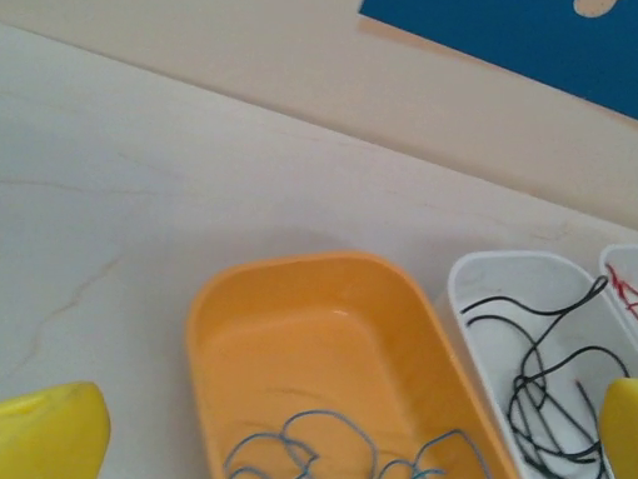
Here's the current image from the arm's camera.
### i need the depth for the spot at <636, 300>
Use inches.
20.0

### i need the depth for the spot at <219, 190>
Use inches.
16.7

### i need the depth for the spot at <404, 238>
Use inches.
18.1

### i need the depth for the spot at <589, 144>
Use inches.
20.6

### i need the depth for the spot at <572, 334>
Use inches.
16.7

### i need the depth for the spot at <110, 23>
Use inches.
17.8

